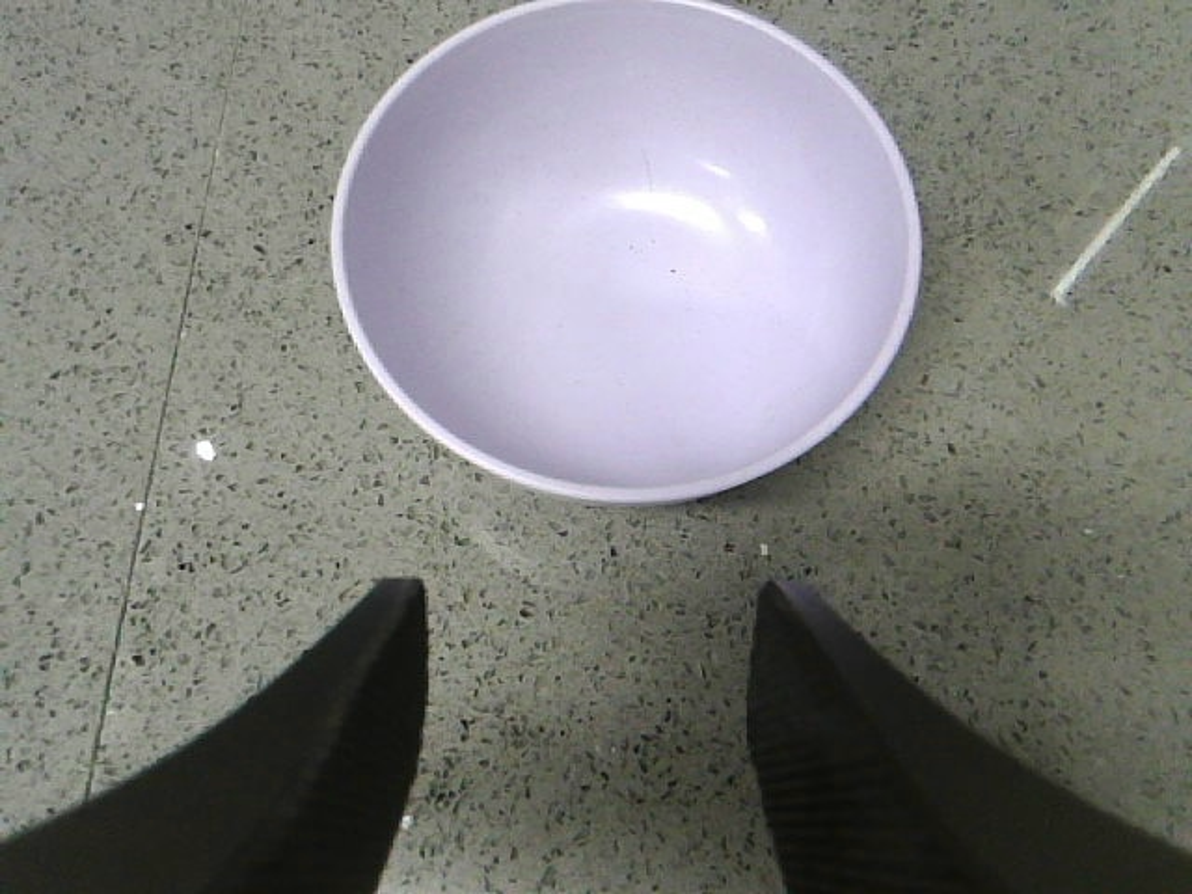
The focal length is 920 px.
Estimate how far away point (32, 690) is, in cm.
23.1
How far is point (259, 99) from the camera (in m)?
0.297
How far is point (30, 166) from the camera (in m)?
0.288
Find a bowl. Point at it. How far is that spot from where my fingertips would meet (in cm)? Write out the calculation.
Where the fingertips would meet: pixel (594, 649), depth ≈ 12.0 cm
Bowl: pixel (626, 222), depth ≈ 26.5 cm
Ahead = object depth - fingertip depth = 26.5 - 12.0 = 14.5 cm
Right of the fingertips ≈ 0.9 cm
Down from the fingertips ≈ -8.6 cm
Total distance = √(ahead² + right² + down²) = √(14.5² + 0.9² + (-8.6)²) = 16.9 cm
